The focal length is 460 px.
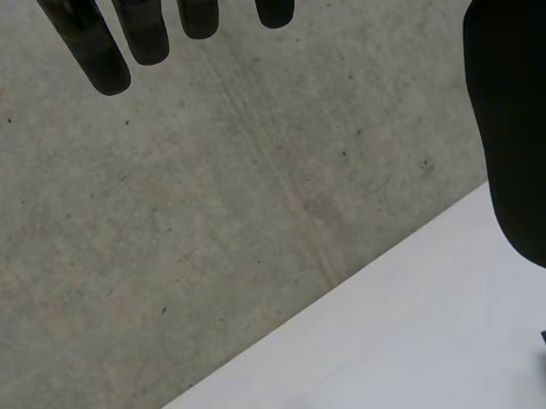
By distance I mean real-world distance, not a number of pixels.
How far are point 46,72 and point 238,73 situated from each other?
221 millimetres

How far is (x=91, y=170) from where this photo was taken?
0.528m

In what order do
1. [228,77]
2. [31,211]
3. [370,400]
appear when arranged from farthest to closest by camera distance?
[228,77] → [31,211] → [370,400]

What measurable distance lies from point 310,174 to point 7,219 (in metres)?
0.362

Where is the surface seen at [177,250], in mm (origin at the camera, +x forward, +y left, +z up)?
(560, 115, -56)

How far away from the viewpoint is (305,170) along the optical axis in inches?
24.05

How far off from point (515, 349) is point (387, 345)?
119 mm

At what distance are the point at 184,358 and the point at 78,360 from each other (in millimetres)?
121

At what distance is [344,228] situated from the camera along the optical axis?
2.064ft

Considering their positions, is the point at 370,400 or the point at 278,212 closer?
the point at 370,400

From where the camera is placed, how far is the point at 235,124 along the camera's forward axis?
58.1 centimetres

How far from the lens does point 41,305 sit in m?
0.513

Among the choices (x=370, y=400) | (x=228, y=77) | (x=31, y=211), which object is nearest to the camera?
(x=370, y=400)

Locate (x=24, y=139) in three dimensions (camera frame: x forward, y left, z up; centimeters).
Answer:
(50.6, 27.4, 7.2)

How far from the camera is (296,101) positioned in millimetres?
606

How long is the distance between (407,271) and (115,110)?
0.397 metres

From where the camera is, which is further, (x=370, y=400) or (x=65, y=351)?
(x=65, y=351)

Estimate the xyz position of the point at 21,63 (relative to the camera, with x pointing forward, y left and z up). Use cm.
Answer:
(50.4, 27.8, 15.7)

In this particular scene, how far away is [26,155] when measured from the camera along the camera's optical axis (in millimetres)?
507

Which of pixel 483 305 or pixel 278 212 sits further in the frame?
pixel 278 212

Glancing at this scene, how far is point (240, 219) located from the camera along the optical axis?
22.97 inches

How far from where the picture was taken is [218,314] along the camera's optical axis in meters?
0.576

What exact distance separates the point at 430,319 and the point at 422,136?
33.0 cm
